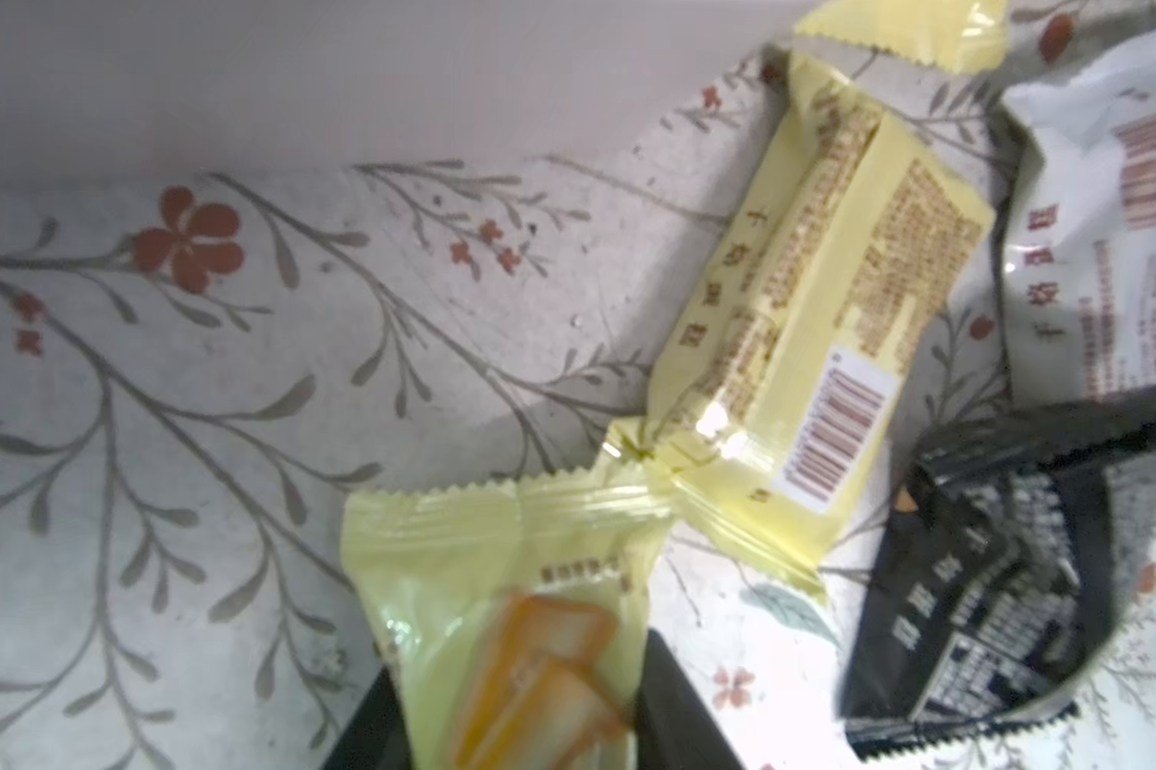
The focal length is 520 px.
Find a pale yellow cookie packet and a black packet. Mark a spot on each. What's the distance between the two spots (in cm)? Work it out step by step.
Pale yellow cookie packet: at (859, 226), depth: about 8.9 cm
Black packet: at (1003, 583), depth: about 9.6 cm
Offset in the image plane: about 6.8 cm
Depth offset = 9.6 - 8.9 = 0.7 cm
Total distance = sqrt(offset in the image plane^2 + depth offset^2) = sqrt(6.8^2 + 0.7^2) = 6.8 cm
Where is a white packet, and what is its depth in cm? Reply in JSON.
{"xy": [1117, 220], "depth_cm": 10.4}
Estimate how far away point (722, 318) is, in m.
0.09
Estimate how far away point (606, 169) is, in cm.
9.2
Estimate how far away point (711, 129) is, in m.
0.10
